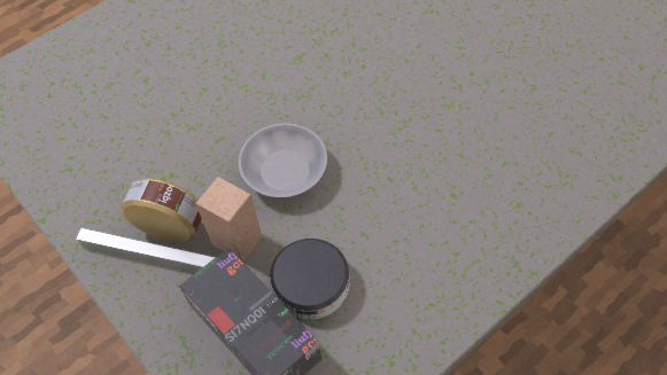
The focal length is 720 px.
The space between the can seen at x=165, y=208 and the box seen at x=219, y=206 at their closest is 1 centimetre.
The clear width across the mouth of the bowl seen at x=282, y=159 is 10 centimetres.
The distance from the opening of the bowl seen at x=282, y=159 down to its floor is 2 centimetres.
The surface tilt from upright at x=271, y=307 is 90 degrees.
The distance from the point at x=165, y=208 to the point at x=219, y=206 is 6 centimetres.
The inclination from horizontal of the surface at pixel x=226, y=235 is 90 degrees.
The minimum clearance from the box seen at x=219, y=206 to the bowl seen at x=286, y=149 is 3 centimetres.
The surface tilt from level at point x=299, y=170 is 0 degrees.
